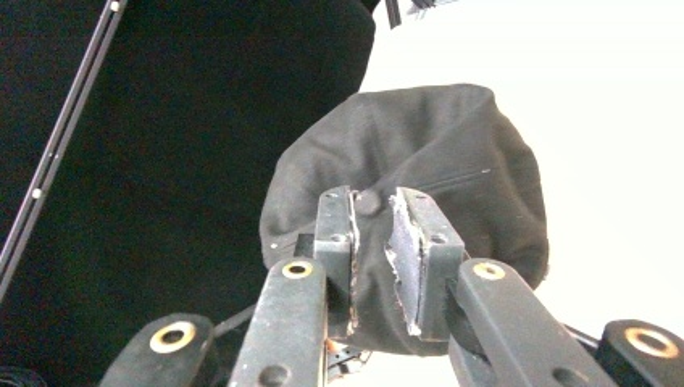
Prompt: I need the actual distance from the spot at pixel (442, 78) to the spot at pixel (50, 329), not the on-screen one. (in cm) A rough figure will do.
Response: 136 cm.

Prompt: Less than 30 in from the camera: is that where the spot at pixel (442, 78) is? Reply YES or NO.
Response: YES.

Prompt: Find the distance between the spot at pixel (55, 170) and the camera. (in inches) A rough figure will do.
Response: 36 in.

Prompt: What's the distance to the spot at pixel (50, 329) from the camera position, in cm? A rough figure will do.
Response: 110 cm.

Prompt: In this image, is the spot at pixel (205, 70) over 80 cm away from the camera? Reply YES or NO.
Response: YES.

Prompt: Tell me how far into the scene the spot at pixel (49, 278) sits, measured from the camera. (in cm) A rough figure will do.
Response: 105 cm.

